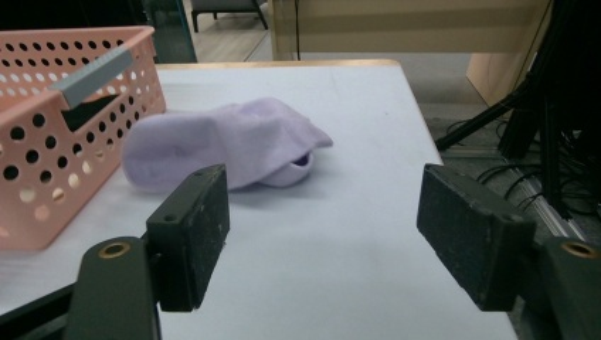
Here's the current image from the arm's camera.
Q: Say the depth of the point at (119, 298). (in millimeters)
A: 52 millimeters.
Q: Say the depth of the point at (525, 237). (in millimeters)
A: 67 millimeters.
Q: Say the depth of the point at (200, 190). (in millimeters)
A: 84 millimeters.
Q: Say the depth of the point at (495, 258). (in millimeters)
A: 70 millimeters.
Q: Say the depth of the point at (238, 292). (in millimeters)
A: 174 millimeters.
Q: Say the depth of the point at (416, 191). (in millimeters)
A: 221 millimeters.
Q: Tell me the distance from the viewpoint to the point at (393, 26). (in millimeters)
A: 1405 millimeters.
